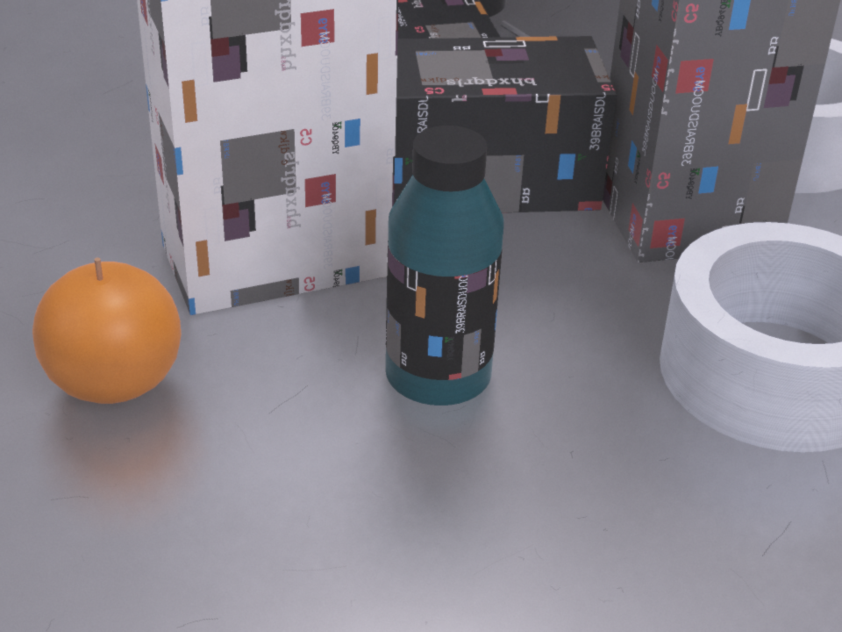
1. What width must the gripper clear to close on the bottle at (443, 271)?
1: 90 mm 2: 47 mm
2
2. please estimate depth for the bottle at (443, 271)
1: 558 mm 2: 860 mm
1
3. Give me a length estimate for the bottle at (443, 271).
1: 126 mm 2: 59 mm
1
